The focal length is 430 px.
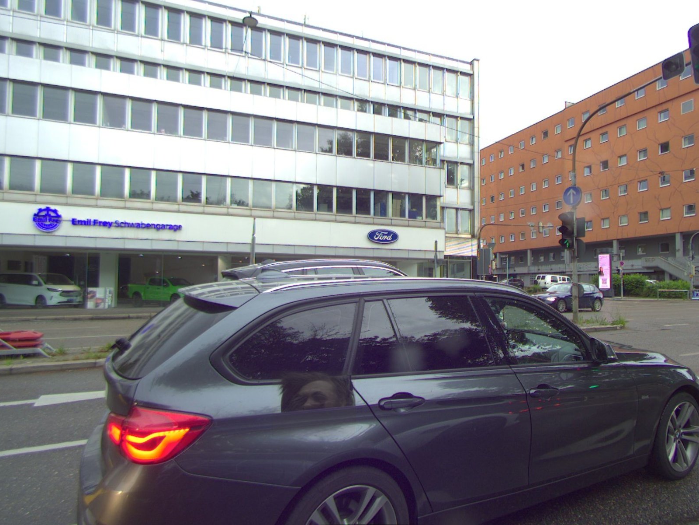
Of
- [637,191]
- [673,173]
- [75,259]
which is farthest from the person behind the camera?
[637,191]

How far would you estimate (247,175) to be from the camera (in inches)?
979

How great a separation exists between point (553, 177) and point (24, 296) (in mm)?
68813

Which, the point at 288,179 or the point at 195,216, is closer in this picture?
the point at 195,216

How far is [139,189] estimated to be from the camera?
28193 millimetres

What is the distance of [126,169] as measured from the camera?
22.9 meters

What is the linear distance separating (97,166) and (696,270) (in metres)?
55.5

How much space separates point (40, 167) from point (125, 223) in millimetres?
5750

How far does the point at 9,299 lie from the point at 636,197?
64374 millimetres

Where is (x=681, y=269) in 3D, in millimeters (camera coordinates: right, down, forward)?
(31504, 641, 39270)

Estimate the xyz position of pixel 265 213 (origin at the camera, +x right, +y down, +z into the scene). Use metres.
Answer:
(-4.75, -2.65, 24.81)

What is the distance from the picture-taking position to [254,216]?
81.0ft

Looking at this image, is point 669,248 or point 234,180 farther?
point 669,248

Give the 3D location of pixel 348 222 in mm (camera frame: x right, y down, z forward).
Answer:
(-7, -2345, 26495)

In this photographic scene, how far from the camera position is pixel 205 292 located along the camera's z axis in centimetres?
184

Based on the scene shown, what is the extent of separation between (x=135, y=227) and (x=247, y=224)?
561cm

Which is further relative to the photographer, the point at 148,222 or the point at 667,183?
the point at 667,183

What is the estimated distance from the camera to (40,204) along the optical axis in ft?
70.4

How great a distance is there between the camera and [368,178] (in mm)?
27102

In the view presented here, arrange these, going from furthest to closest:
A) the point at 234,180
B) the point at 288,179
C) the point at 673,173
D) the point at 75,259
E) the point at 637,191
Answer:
the point at 637,191
the point at 673,173
the point at 75,259
the point at 234,180
the point at 288,179

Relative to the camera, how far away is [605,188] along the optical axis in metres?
58.7

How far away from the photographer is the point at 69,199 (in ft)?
71.6

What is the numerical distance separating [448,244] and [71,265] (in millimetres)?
29318
